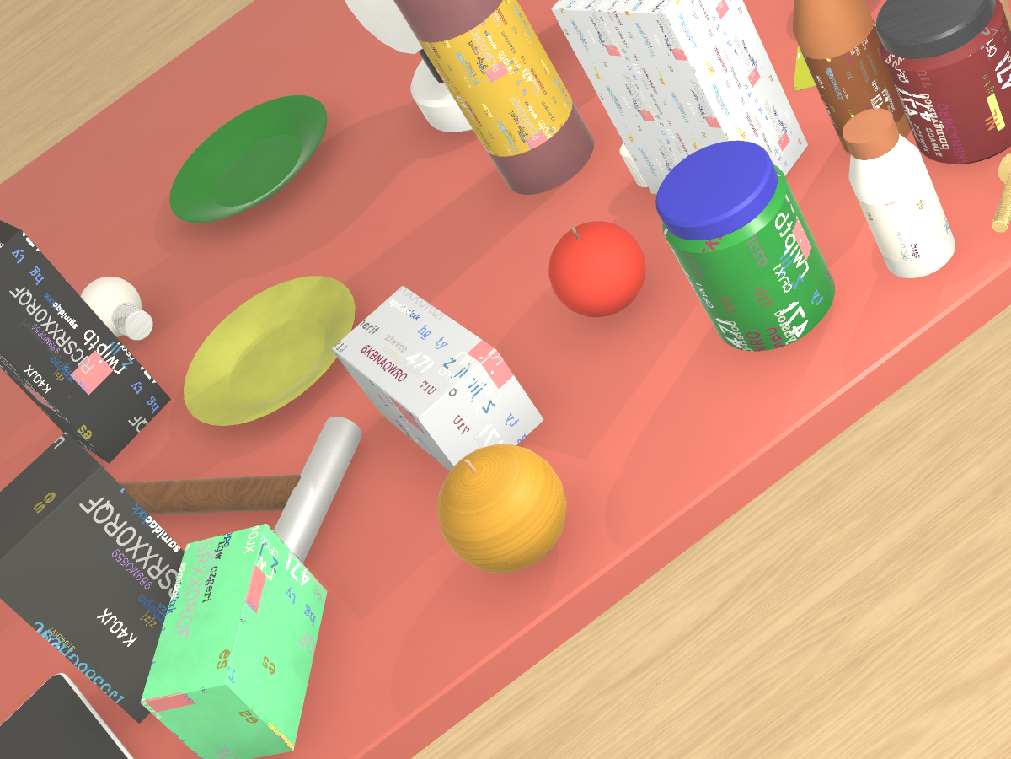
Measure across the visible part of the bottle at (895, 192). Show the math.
Actual size ≈ 4.3 cm
Endpoints: (861, 207), (930, 178)
Size in the image = √((930 − 861)² + (207 − 178)²) = 75 px
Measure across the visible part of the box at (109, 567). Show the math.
Actual size ≈ 9.5 cm
Endpoints: (42, 635), (155, 522)
Size in the image = √((155 − 42)² + (635 − 522)²) = 160 px
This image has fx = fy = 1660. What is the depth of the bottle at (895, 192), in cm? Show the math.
Distance = focal length × actual size ÷ size in the image = 1660 × 4.3 ÷ 75 = 95.2 cm
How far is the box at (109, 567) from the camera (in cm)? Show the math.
Distance = focal length × actual size ÷ size in the image = 1660 × 9.5 ÷ 160 = 98.6 cm
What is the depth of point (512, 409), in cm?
106.7
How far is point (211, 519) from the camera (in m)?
1.179
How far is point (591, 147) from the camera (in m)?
1.267
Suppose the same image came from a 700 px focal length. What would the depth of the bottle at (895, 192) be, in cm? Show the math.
Distance = focal length × actual size ÷ size in the image = 700 × 4.3 ÷ 75 = 40.1 cm
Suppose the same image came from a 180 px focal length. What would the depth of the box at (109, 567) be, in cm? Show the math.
Distance = focal length × actual size ÷ size in the image = 180 × 9.5 ÷ 160 = 10.7 cm
